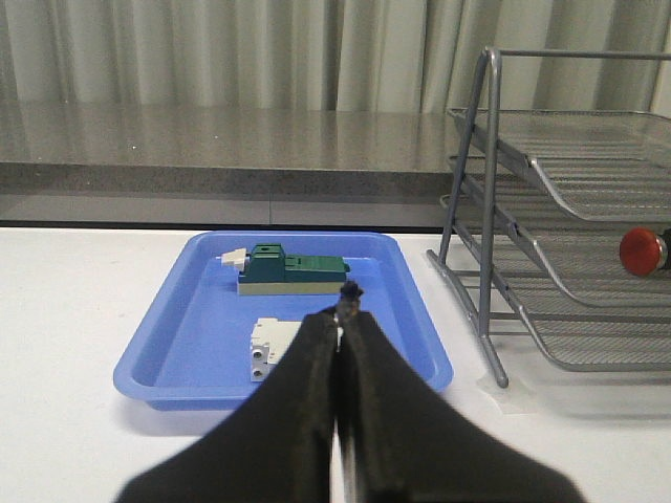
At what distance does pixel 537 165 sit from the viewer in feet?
1.292

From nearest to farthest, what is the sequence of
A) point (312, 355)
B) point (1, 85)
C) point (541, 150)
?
point (312, 355), point (541, 150), point (1, 85)

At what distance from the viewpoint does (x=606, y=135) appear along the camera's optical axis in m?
0.649

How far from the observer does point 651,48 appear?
122.6cm

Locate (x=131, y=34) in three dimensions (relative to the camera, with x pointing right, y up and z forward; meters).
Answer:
(-0.464, 0.441, 1.175)

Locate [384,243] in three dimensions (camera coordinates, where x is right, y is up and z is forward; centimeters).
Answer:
(6.1, -2.0, 65.5)

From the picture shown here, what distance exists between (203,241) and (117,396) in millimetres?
262

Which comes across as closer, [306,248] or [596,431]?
[596,431]

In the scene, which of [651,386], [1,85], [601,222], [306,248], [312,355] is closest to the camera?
[312,355]

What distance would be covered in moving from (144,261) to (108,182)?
14.9 centimetres

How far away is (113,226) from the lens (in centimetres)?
75.1

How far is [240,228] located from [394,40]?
0.685m

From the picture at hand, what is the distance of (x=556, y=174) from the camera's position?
0.481 m

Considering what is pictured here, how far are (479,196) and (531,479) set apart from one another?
475mm

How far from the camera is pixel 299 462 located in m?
0.064

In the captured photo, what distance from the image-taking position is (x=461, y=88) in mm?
1253

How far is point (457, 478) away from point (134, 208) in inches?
29.43

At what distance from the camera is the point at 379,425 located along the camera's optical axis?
0.234 ft

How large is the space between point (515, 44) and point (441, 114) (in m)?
0.243

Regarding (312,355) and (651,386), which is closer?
(312,355)

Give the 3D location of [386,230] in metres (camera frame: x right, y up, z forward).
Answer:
(0.075, -0.003, 0.768)

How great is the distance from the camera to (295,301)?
55.6cm

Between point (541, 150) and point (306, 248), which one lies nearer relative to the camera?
point (541, 150)
